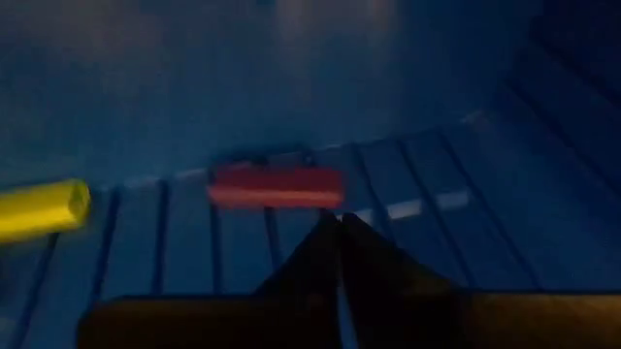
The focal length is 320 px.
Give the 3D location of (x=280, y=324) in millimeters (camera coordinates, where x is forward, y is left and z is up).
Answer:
(35, 3, -17)

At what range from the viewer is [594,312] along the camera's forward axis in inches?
1.39

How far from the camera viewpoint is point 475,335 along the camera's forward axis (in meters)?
0.036

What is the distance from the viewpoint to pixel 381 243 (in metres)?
0.080

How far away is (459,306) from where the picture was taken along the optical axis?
37 mm

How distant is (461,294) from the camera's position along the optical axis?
0.037m

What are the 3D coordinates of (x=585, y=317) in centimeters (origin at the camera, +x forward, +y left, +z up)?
(3.6, -3.1, -1.6)

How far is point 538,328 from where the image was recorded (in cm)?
3.6

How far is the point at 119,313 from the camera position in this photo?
0.035 meters

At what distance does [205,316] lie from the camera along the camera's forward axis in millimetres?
35

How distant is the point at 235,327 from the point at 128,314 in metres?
0.012

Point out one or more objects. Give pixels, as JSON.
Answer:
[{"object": "reddish block", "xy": [277, 186]}, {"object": "yellow block", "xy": [41, 206]}]

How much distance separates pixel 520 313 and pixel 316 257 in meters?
0.043

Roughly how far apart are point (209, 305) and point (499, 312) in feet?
0.107
